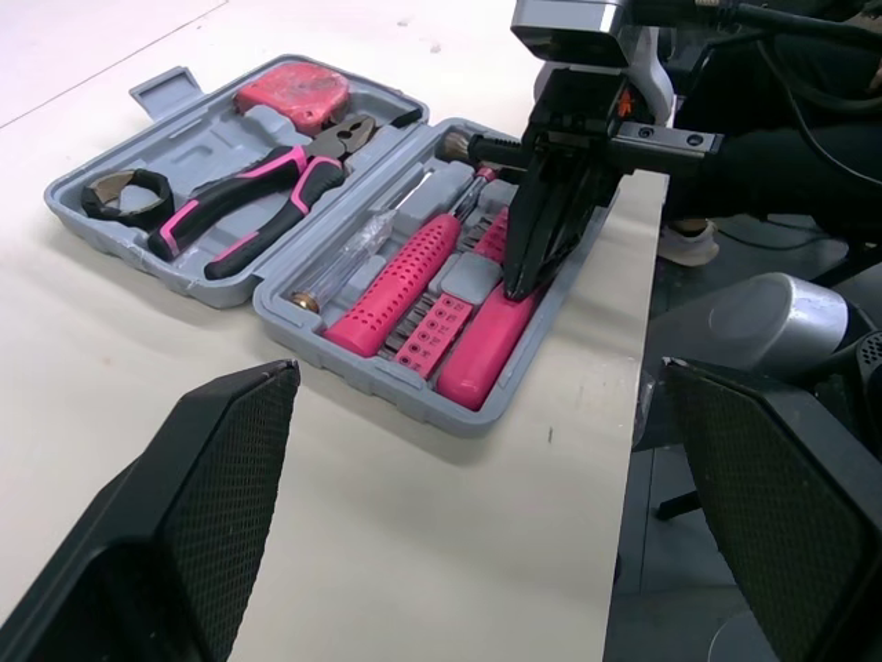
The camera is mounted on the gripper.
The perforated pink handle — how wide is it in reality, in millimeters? 20
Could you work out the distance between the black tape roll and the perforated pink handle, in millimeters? 151
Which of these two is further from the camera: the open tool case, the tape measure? tape measure
